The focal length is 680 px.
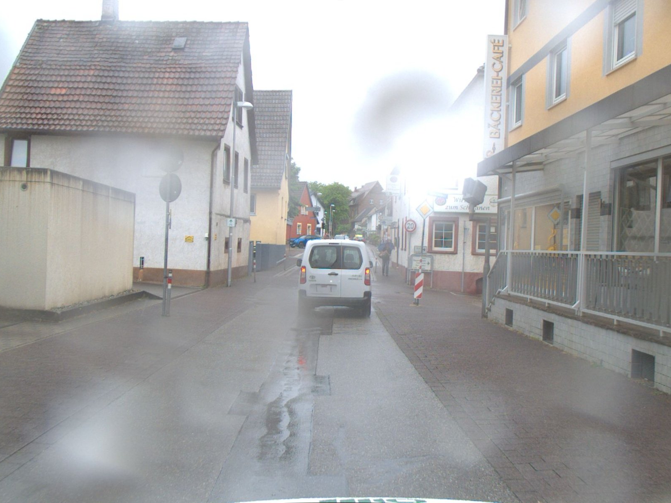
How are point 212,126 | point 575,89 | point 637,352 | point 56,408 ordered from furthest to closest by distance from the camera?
1. point 212,126
2. point 575,89
3. point 637,352
4. point 56,408

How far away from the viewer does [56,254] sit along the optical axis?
492 inches

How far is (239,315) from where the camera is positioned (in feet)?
51.5

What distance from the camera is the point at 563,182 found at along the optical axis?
49.1ft

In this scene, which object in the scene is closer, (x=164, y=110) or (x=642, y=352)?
(x=642, y=352)

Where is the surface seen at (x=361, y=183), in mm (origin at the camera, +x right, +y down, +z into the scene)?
(827, -2025, 21207)

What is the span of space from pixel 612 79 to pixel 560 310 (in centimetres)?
458

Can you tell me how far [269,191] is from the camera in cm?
3970

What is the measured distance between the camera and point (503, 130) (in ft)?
63.8

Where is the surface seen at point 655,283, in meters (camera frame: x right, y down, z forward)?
(3.82, 0.37, 8.08)

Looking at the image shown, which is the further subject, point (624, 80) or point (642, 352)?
point (624, 80)

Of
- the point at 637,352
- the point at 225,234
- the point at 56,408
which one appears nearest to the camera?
the point at 56,408

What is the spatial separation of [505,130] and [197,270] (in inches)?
449

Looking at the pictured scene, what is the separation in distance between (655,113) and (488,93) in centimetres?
993

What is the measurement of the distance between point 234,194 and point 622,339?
17763 mm

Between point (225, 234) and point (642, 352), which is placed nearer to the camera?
point (642, 352)

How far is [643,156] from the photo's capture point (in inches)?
447

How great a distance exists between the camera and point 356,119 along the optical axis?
20834mm

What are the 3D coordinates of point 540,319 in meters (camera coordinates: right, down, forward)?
(3.57, 1.13, 11.76)

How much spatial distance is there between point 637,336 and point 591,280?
1.85m

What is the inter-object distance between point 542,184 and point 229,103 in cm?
1252

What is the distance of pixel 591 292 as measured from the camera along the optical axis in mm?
10003

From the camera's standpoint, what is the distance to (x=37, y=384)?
7182 millimetres
